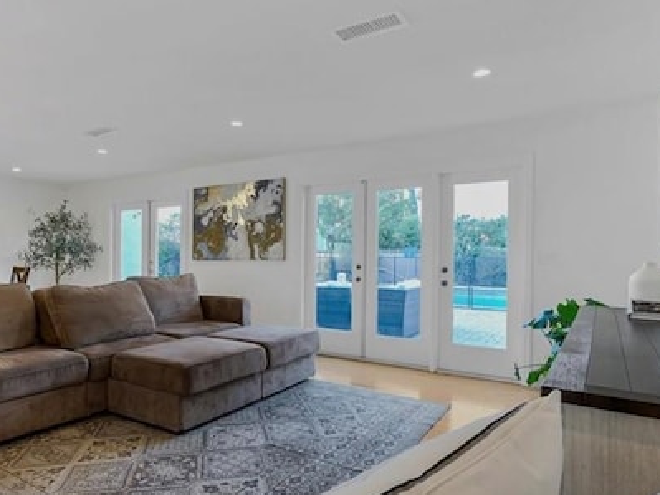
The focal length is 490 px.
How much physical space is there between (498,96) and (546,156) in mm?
816

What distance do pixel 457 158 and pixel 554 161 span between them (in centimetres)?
78

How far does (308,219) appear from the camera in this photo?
5.59 m

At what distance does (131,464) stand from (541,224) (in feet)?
12.0

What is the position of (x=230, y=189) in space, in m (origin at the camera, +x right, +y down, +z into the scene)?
(-1.28, -0.73, 6.06)

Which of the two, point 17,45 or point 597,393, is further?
point 17,45

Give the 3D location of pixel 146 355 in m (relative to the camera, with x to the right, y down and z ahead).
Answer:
(-1.19, 0.69, 2.97)

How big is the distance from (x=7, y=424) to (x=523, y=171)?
4297 mm

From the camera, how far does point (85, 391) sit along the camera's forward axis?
2927 millimetres

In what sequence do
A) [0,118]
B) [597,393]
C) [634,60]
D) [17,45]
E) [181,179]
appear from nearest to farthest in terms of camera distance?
[597,393] < [17,45] < [634,60] < [0,118] < [181,179]

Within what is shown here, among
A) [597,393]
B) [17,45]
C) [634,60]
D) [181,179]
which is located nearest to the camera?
[597,393]

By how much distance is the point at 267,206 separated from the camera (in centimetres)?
576

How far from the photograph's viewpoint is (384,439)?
2.98 meters

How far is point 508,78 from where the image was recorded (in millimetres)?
3502

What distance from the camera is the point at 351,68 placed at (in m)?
3.19

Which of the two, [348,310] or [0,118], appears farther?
[348,310]

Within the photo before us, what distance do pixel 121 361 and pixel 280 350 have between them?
1.19 m

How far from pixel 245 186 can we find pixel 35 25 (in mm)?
3620

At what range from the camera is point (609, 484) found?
1.13 metres

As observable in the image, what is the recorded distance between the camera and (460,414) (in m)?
3.53

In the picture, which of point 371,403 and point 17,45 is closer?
point 17,45

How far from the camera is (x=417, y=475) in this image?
616mm

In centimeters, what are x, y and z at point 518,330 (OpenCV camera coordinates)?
(158, 72, 445)
